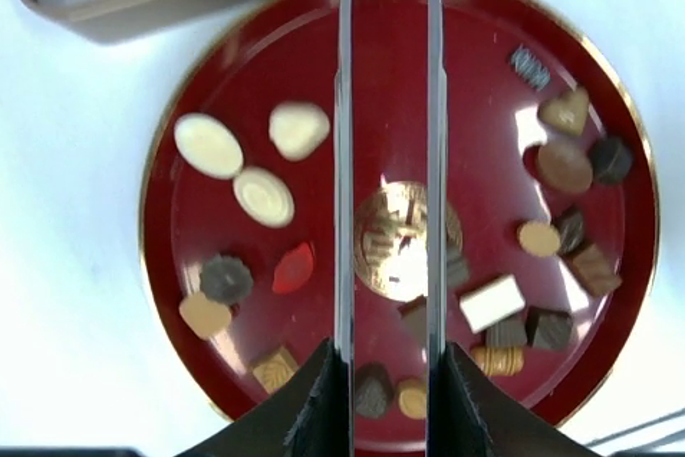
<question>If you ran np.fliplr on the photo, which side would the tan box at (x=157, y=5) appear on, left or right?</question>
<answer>right</answer>
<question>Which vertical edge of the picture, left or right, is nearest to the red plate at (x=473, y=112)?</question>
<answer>right</answer>
